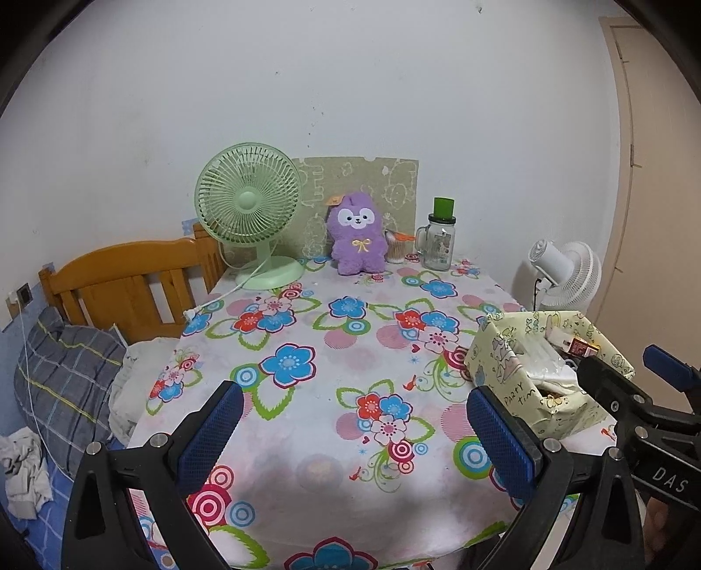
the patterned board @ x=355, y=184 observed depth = 686mm
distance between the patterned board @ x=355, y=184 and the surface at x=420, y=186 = 188mm
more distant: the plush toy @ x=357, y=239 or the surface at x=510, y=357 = the plush toy @ x=357, y=239
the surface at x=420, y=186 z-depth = 705mm
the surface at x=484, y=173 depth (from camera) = 699mm
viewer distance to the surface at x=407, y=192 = 713mm
